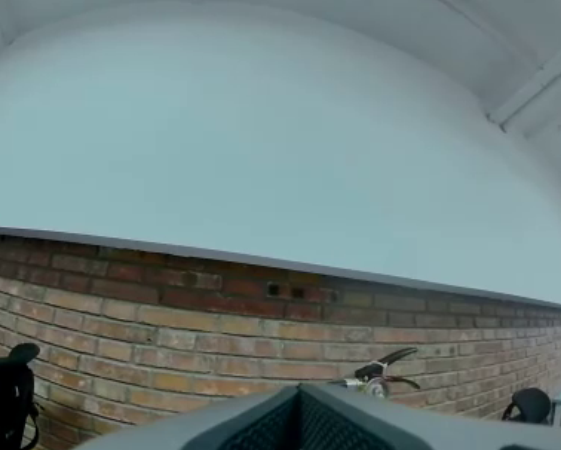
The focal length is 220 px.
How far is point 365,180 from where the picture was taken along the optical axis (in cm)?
70.2

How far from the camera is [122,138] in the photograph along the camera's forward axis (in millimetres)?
619

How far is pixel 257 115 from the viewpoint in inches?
28.85

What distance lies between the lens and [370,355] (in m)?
0.603

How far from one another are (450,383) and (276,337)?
729 mm

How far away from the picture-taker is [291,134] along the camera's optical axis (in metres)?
0.721

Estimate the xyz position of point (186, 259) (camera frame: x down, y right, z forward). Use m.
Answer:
(0.096, -0.287, 0.652)

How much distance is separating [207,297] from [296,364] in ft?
1.075

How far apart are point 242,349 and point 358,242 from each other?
44.7cm

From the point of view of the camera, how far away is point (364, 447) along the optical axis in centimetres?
4.7

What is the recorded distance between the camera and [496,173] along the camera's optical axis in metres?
0.983

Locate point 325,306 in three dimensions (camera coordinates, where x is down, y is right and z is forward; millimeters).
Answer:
(253, 141, 655)

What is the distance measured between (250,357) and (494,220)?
3.926 ft

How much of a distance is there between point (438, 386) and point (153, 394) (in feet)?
3.201

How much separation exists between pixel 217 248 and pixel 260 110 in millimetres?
497

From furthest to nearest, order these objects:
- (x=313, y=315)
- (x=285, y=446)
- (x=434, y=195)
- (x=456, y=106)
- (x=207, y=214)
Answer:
1. (x=456, y=106)
2. (x=434, y=195)
3. (x=313, y=315)
4. (x=207, y=214)
5. (x=285, y=446)

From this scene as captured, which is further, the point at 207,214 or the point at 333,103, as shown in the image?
the point at 333,103

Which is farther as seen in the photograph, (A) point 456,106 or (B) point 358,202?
(A) point 456,106

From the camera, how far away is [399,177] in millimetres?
745

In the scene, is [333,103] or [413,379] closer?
[413,379]

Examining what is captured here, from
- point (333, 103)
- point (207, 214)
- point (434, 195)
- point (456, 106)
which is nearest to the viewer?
point (207, 214)

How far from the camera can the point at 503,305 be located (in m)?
0.793

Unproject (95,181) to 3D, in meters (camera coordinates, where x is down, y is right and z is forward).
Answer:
(-0.143, -0.517, 0.550)
